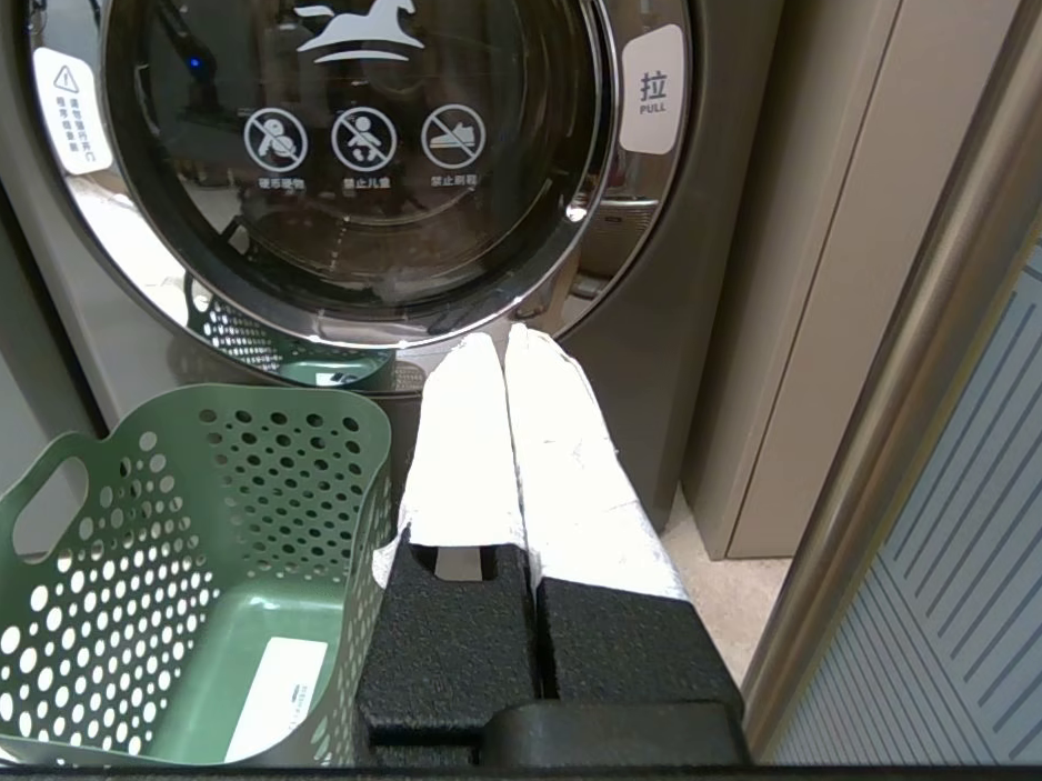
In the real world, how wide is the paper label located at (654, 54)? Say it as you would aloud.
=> Five centimetres
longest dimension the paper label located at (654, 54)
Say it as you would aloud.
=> Nine centimetres
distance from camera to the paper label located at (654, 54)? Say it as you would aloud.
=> Fifty-six centimetres
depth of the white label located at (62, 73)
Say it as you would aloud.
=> Fifty-seven centimetres
